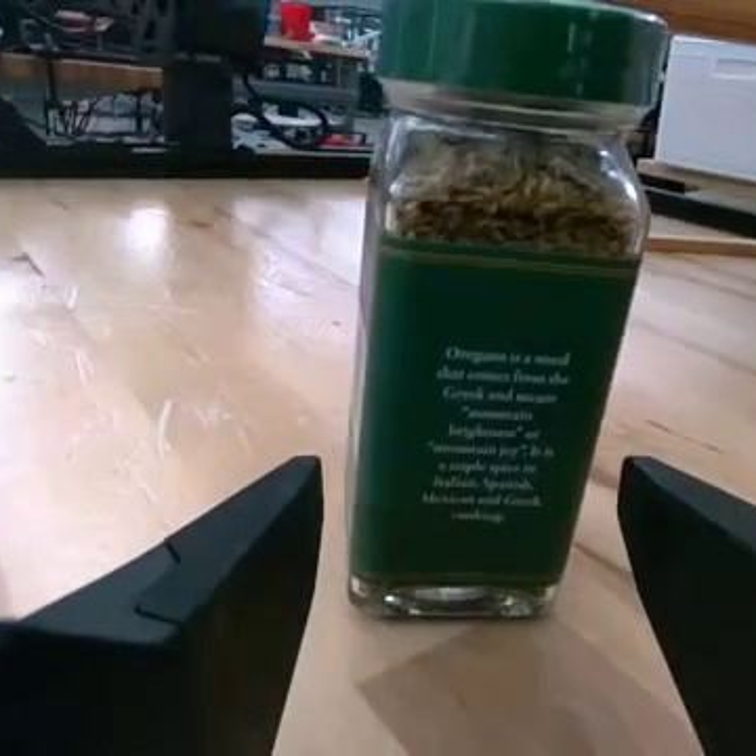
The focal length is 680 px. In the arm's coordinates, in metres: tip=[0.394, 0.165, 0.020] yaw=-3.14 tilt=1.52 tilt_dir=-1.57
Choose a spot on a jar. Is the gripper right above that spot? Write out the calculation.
Jar: at (494, 316)
Where the gripper would land: (457, 658)
Error right in the image ≈ 0.000 m
Error up in the image ≈ 0.007 m
Image right, in the arm's axes = (cos(yaw), sin(yaw)) = (cos(-3.14), sin(-3.14)) = (-1.000, -0.002)
Image up, in the arm's axes = (-sin(yaw), cos(yaw)) = (0.002, -1.000)
Move = error right × image right + error up × image up = 0.000 × (-1.000, -0.002) + 0.007 × (0.002, -1.000) = (0.000, -0.007) m
Target = tip + move = (0.394, 0.165) + (0.000, -0.007) = (0.394, 0.158) m
Distance to move = √(0.000² + (-0.007)²) = 0.007 m
Lined up (within 0.02 m)? 0.007 < 0.02, so yes
